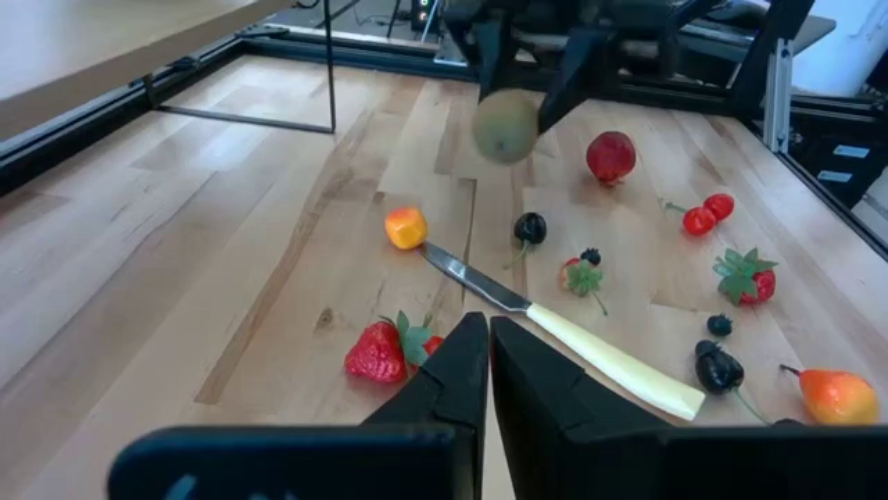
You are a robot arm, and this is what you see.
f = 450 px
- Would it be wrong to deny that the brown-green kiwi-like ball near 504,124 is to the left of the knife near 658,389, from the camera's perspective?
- Yes
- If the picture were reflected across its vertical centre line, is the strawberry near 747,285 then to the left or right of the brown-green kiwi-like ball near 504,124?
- Left
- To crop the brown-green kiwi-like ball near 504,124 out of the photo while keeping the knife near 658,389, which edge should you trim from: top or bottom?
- Top
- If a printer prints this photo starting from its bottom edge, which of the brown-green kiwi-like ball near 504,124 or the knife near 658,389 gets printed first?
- The knife
